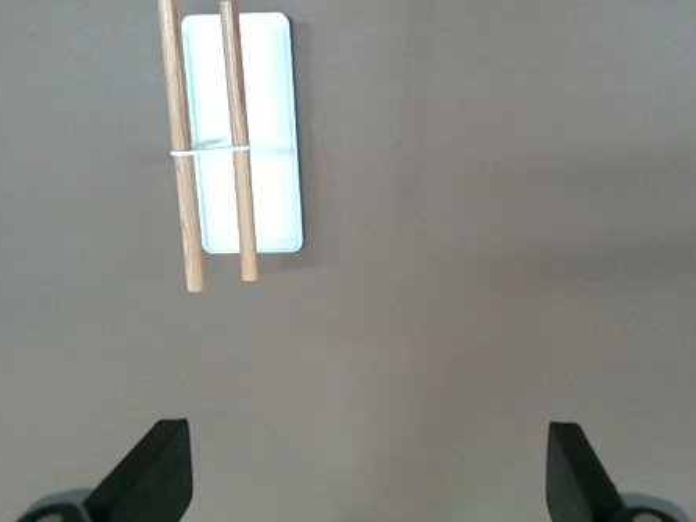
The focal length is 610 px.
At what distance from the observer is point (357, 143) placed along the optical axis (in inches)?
24.42

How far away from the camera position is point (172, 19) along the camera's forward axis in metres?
0.48

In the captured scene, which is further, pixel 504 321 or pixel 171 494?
pixel 504 321

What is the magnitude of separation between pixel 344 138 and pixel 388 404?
0.30 metres

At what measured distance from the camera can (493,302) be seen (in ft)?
2.12

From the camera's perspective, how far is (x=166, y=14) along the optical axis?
1.561 ft

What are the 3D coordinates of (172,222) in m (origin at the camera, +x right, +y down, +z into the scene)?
(-0.185, -0.041, 0.664)

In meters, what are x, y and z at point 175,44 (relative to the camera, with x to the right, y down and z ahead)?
(-0.137, -0.173, 0.490)

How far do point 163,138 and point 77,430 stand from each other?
35.8 centimetres

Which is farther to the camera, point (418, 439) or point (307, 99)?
point (418, 439)

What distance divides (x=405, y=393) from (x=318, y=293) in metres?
0.15

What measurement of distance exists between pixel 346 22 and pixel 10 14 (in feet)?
1.11

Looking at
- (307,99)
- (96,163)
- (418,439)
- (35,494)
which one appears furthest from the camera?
(35,494)

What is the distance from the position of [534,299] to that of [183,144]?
0.39 m

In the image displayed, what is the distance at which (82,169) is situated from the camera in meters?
0.66

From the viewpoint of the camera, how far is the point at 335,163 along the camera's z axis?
0.63 m

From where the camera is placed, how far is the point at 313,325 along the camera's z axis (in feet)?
2.22

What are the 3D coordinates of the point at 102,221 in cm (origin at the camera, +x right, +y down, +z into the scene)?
(-26.0, -4.3, 67.1)

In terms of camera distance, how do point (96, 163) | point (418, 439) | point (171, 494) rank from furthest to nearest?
point (418, 439)
point (96, 163)
point (171, 494)

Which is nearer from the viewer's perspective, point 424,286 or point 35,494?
point 424,286

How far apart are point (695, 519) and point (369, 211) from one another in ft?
1.74

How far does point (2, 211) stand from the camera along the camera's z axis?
680 mm

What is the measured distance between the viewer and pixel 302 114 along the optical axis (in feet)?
2.03
